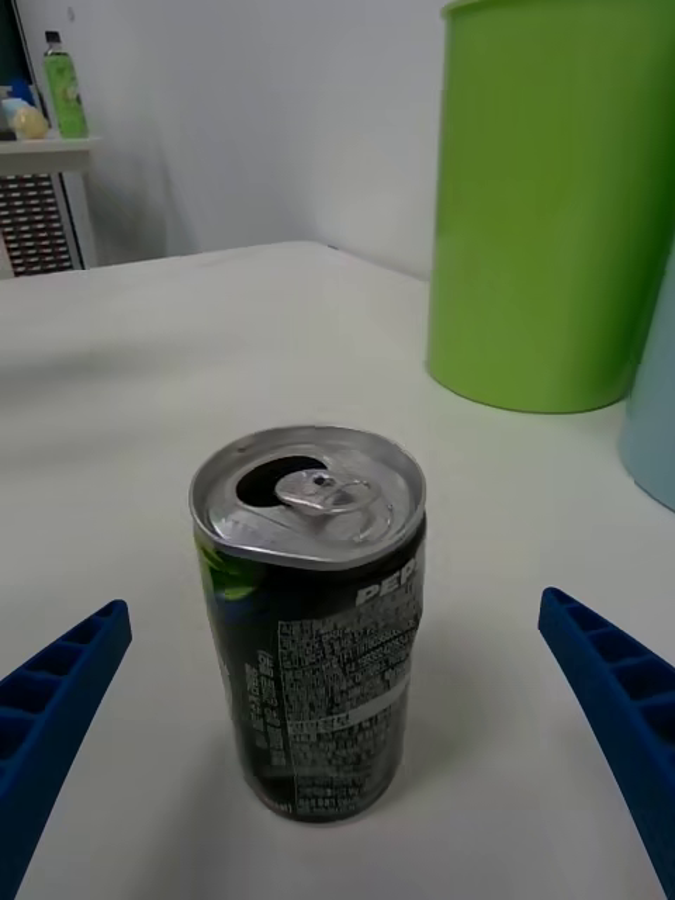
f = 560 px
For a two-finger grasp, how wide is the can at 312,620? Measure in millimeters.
~49 millimeters.
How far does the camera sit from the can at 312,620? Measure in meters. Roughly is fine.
~0.11 meters.
